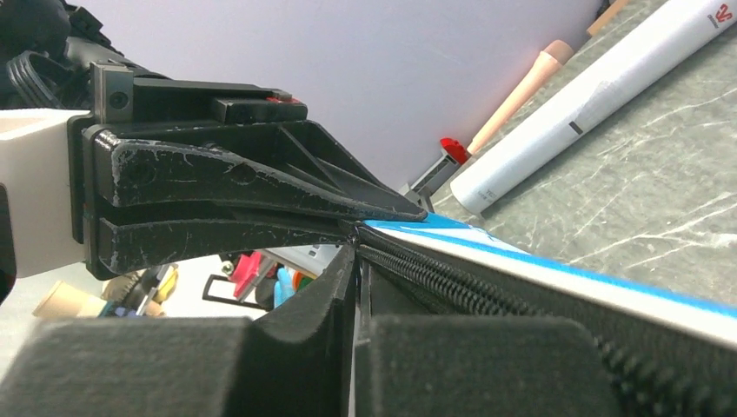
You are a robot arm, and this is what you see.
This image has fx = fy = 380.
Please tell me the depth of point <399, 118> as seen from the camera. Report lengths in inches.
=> Roughly 27.5 inches
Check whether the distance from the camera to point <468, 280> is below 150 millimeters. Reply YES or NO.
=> YES
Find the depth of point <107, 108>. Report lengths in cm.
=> Roughly 12.3 centimeters
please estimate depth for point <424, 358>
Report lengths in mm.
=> Roughly 31 millimeters
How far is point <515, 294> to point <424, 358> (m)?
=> Roughly 0.045 meters
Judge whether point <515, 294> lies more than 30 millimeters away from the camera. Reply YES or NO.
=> YES
